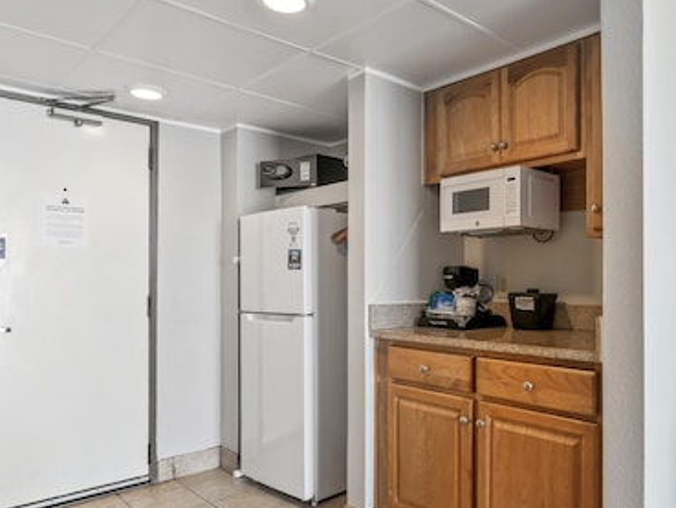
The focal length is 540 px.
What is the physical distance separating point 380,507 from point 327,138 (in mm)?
2560

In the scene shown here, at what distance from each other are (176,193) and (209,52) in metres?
1.26

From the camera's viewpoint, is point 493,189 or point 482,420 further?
point 493,189

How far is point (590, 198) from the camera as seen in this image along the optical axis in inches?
78.8

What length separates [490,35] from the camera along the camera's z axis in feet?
7.25

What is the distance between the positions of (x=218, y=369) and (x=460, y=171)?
211 centimetres

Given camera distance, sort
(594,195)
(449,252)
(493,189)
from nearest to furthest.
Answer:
(594,195) < (493,189) < (449,252)

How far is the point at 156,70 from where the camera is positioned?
2816 millimetres

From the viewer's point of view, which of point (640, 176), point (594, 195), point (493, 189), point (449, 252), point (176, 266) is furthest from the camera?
point (176, 266)

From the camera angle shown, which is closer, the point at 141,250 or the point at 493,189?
the point at 493,189

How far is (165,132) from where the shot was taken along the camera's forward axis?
11.9 feet

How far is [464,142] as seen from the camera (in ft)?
8.48

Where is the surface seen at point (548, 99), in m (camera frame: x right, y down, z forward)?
(0.89, -0.65, 2.22)

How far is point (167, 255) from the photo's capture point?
3.57 metres

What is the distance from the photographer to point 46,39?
252cm

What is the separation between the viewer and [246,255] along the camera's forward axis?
11.4 ft

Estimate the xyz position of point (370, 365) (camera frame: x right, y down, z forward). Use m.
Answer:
(0.17, 0.54, 2.59)

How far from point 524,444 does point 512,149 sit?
4.13 ft

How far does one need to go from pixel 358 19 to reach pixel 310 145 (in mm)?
1941

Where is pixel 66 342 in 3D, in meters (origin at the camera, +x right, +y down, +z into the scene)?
(-1.45, 0.49, 3.21)

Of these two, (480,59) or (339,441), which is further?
(339,441)

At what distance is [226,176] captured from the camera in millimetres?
3764

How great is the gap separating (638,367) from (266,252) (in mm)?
2216
